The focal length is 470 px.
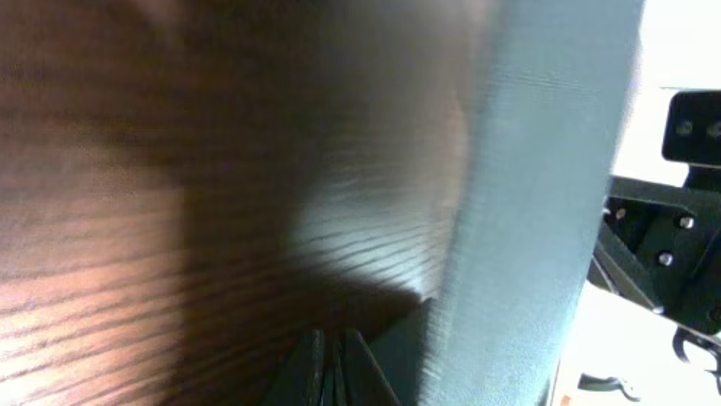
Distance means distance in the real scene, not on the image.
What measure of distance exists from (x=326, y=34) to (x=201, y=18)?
58 millimetres

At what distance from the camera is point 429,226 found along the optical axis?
29.1 cm

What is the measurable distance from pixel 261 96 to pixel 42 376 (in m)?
0.099

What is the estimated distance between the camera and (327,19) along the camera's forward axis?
0.563ft

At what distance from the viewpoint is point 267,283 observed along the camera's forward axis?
173 millimetres

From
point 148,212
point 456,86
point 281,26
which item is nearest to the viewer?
point 148,212

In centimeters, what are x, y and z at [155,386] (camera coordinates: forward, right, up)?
(13.9, -6.2, -5.5)

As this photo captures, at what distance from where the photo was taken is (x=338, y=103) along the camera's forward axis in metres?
0.187

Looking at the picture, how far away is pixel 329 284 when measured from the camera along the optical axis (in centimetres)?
20.9

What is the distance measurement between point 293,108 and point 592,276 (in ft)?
0.599

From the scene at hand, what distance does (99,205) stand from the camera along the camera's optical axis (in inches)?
4.45

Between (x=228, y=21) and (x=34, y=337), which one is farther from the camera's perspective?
(x=228, y=21)

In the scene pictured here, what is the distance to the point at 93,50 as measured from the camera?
0.104 meters

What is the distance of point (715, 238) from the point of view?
9.54 inches

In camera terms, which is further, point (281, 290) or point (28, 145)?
point (281, 290)

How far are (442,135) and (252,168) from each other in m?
0.151

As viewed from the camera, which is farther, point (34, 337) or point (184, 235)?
point (184, 235)

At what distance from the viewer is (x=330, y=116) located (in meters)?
0.185

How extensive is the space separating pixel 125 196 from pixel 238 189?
0.040 meters

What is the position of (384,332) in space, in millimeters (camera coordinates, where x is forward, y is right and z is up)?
(263, 13, -71)

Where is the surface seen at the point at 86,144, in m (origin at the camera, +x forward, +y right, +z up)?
(0.107, -0.066, 0.014)

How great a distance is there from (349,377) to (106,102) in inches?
3.42

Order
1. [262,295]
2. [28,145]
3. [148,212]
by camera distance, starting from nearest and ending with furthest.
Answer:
[28,145], [148,212], [262,295]
